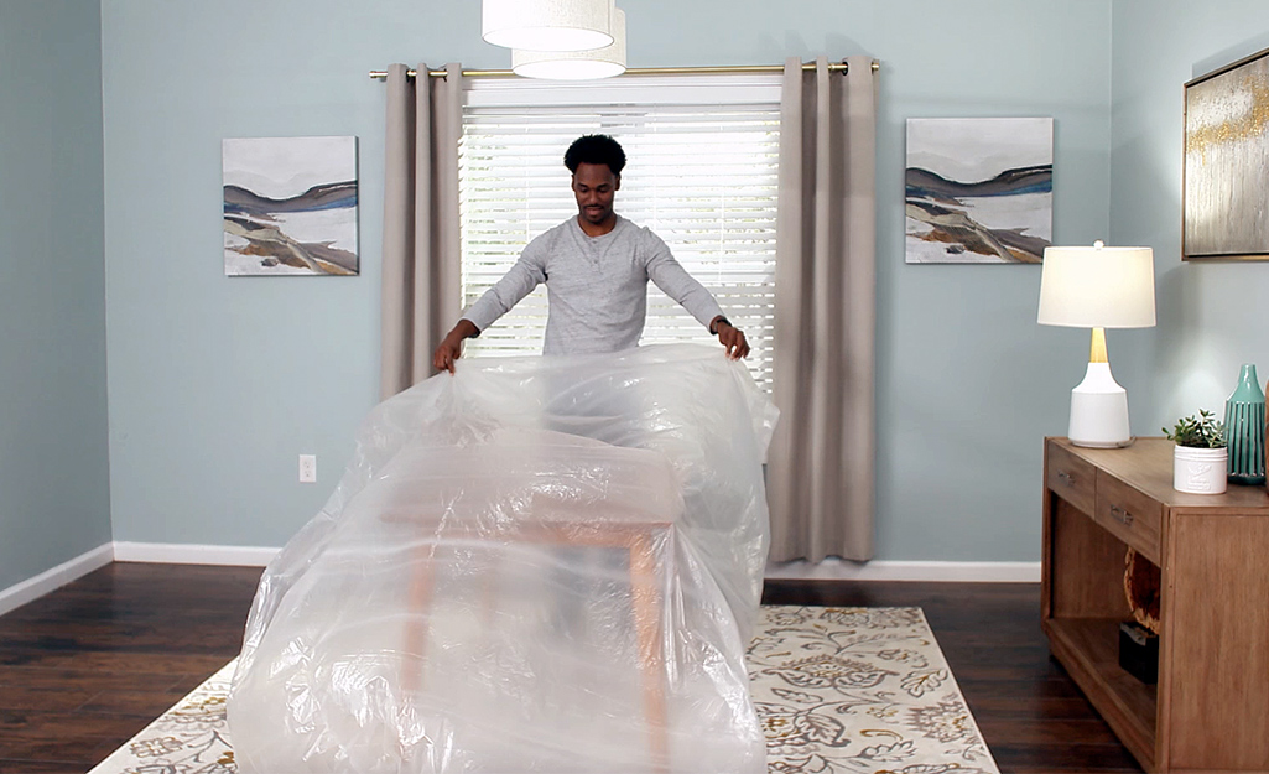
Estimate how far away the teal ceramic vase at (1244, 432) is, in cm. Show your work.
Edge pixels: (1244, 364), (1244, 485)
Actual size ≈ 29.2 cm
Size in the image = 485 - 364 = 121 px
Focal length ≈ 1150 px
Distance = focal length * actual size / size in the image = 1150 * 29.2 / 121 = 277.5 cm
